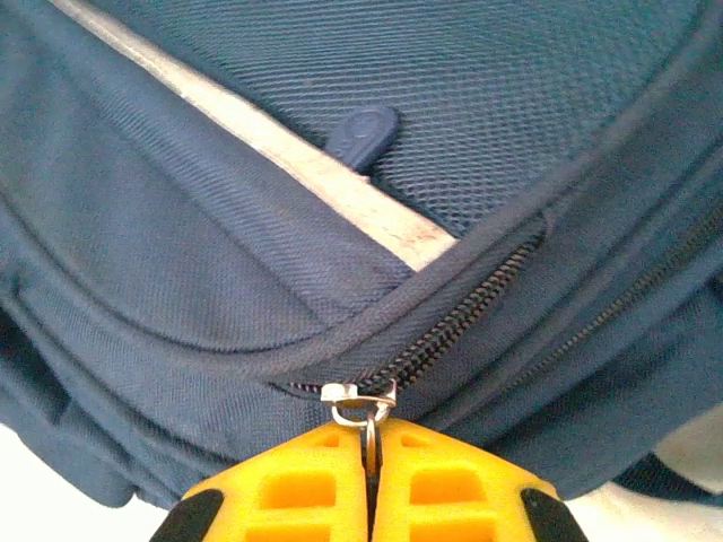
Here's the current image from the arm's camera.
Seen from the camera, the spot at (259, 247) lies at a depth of 9.6 centimetres.
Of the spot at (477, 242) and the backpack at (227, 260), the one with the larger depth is the backpack at (227, 260).
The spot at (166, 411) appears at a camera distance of 11.1 centimetres.
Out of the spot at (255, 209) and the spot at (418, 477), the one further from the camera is the spot at (255, 209).
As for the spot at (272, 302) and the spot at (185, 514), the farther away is the spot at (272, 302).
